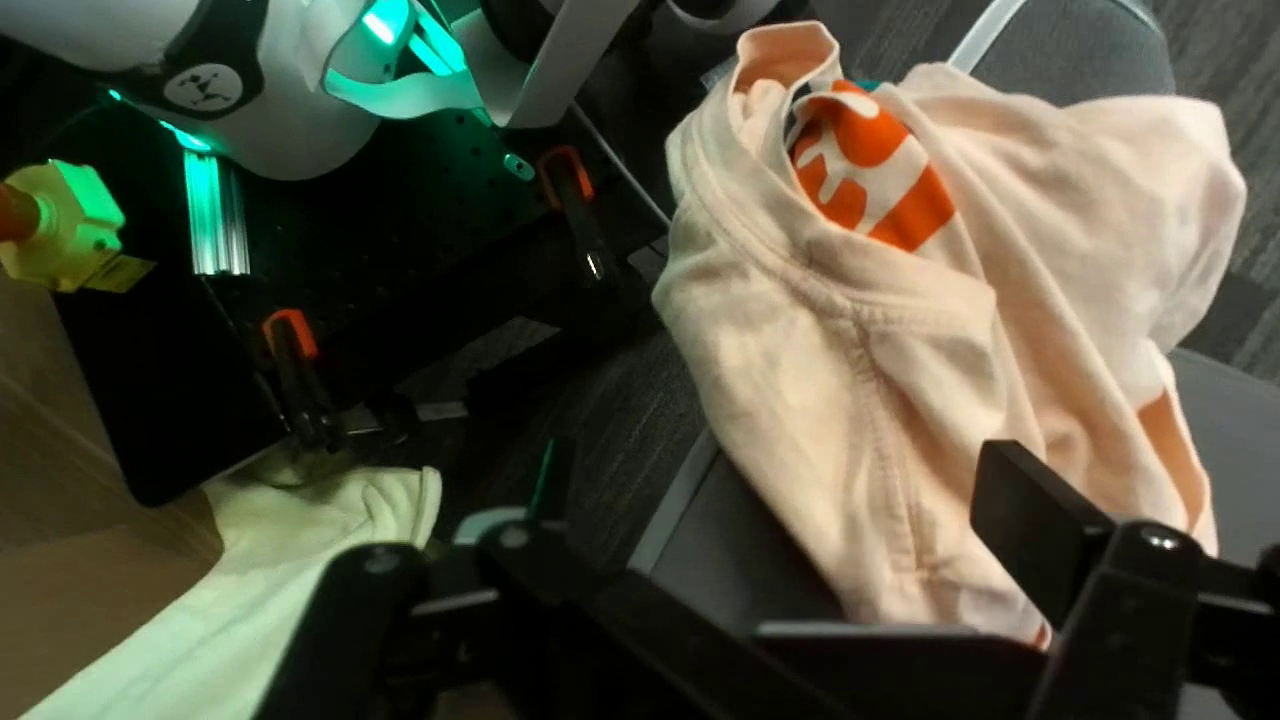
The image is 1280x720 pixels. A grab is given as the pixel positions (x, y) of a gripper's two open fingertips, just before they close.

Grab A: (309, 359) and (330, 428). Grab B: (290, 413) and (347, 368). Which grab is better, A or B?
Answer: B

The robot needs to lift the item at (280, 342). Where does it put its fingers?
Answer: [[264, 366], [352, 381]]

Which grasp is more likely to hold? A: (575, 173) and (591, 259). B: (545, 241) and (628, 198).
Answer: B

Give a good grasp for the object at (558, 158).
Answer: [[562, 235], [611, 208]]

